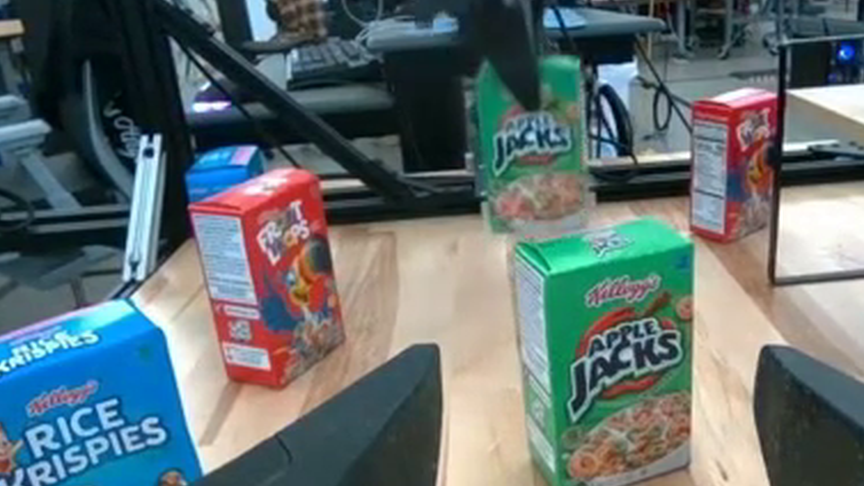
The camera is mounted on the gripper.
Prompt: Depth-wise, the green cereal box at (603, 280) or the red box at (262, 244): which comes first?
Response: green cereal box

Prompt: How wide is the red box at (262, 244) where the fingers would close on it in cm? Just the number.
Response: 7.5

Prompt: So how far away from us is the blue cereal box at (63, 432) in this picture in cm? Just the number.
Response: 26.8

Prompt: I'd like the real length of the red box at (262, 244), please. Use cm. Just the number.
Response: 12.7

